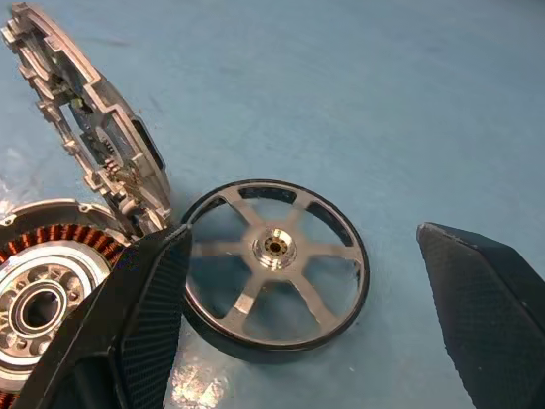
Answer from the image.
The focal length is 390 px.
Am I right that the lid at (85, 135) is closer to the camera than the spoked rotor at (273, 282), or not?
yes
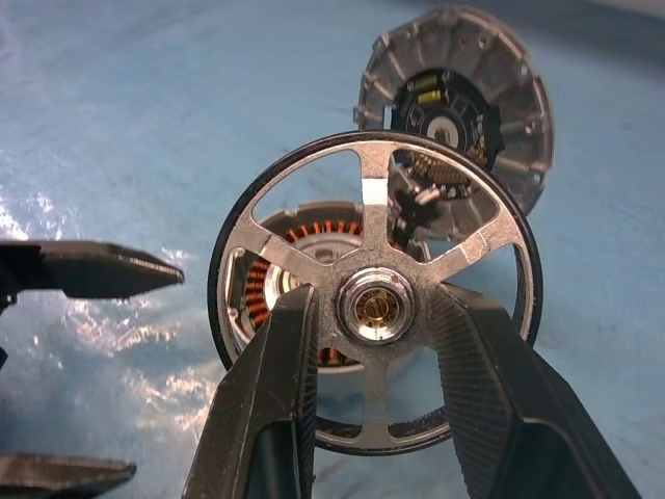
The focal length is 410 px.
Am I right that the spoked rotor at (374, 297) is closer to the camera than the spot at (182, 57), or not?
yes
